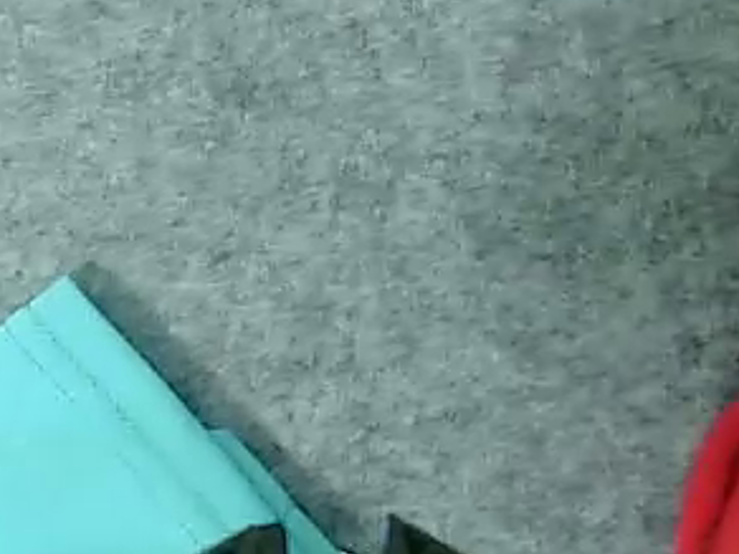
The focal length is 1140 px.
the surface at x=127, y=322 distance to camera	25 cm.
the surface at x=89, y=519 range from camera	23 cm.
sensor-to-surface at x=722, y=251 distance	25 cm.
